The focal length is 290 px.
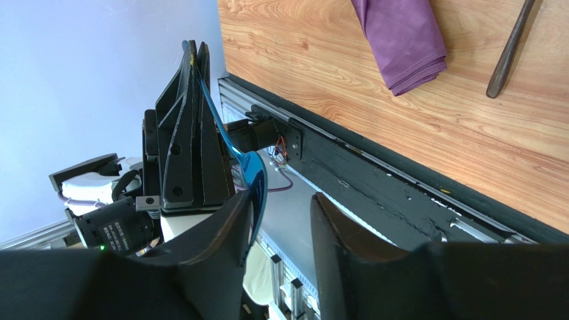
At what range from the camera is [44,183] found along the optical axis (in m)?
0.760

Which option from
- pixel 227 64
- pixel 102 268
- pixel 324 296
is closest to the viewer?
pixel 102 268

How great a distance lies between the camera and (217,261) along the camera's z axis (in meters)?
0.076

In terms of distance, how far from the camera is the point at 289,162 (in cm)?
66.3

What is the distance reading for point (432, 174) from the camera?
387 millimetres

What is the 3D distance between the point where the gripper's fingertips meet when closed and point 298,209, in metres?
0.572

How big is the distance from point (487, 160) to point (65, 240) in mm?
989

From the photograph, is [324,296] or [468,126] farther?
[468,126]

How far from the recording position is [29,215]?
0.782 m

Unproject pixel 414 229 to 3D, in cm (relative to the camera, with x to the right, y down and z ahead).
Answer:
(19.8, 10.3, 42.0)

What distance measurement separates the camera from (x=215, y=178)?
0.232 meters

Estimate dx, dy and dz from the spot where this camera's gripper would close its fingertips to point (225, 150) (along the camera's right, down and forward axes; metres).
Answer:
(-0.049, -0.025, 0.109)

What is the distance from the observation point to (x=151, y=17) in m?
0.692

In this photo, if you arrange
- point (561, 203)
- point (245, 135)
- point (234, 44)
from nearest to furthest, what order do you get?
point (561, 203)
point (245, 135)
point (234, 44)

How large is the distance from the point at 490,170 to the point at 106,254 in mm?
374

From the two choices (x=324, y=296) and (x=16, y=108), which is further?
(x=16, y=108)

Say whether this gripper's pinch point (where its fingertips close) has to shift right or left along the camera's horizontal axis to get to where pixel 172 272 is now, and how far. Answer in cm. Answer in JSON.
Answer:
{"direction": "left", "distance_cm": 1.7}

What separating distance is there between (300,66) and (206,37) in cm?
38.5

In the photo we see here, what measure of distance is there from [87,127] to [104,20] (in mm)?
272

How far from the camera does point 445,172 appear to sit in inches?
14.05

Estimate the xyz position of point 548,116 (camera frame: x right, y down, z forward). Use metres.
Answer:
(0.242, -0.039, 0.256)

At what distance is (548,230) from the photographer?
0.967 ft

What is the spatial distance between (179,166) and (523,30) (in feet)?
1.030

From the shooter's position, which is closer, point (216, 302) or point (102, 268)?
point (102, 268)

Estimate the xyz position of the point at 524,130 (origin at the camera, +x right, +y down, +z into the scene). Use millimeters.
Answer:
(236, -28, 274)

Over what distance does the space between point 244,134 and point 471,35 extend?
15.87 inches

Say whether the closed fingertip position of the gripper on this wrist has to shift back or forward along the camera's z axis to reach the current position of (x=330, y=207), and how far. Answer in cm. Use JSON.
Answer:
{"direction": "back", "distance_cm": 3.9}
